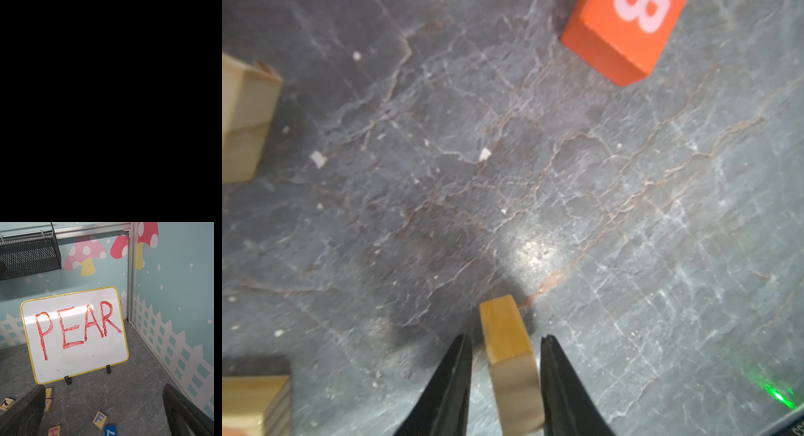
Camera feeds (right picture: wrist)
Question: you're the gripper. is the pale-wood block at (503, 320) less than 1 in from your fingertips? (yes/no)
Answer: Yes.

